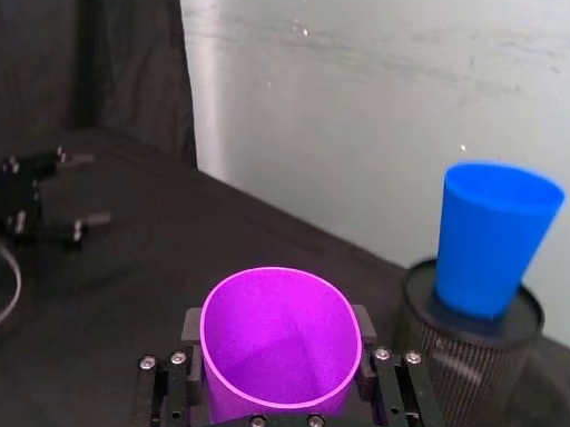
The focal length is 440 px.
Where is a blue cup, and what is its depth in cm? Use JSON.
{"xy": [500, 208], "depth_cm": 23.0}
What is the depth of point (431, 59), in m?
0.67
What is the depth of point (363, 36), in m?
0.73
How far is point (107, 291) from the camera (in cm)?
42.9
